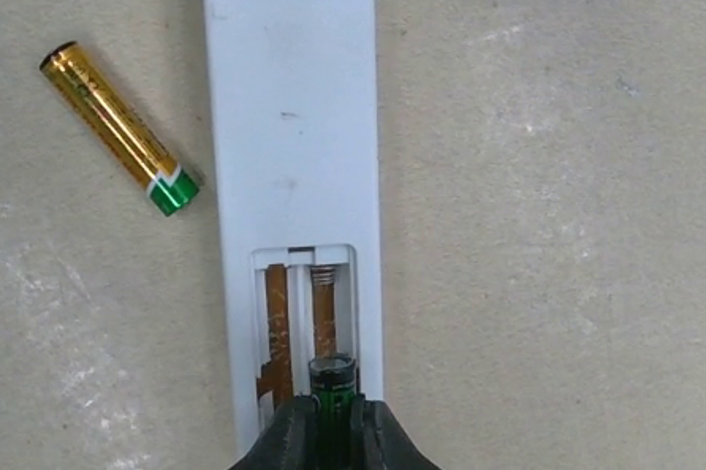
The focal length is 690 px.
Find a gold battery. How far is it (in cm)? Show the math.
Position in the image: (68, 70)
Opposite edges: (54, 51), (184, 205)
Size in the image = √((184 - 54)² + (205 - 51)²) = 202 px
Real size ≈ 4.2 cm
Depth = focal length · real size / size in the image = 690 · 4.2 / 202 = 14.3 cm
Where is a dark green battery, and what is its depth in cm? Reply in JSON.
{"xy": [330, 367], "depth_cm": 14.0}
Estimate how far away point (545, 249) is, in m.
0.18
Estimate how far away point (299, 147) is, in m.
0.14
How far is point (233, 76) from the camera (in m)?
0.14
